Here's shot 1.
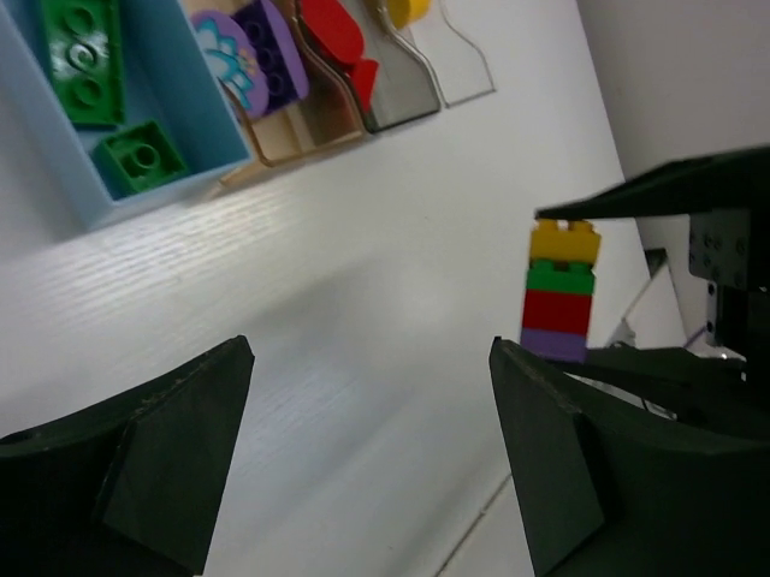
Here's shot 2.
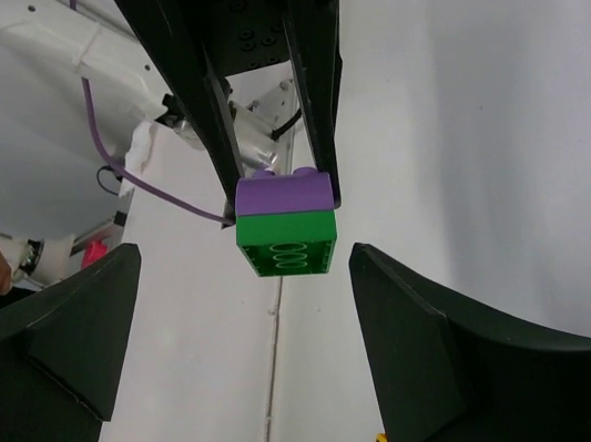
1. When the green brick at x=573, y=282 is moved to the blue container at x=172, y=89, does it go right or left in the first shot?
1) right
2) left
2) left
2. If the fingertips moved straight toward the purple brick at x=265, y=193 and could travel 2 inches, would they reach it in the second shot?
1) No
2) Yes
2) Yes
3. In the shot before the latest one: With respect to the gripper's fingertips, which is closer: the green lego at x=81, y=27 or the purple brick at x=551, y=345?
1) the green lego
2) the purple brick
2) the purple brick
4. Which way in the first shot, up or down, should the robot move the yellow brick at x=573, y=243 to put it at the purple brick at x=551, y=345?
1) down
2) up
1) down
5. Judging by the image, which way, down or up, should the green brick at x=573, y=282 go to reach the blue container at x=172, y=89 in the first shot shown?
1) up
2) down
1) up
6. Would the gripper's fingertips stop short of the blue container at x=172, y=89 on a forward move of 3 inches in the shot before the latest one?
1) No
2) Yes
2) Yes
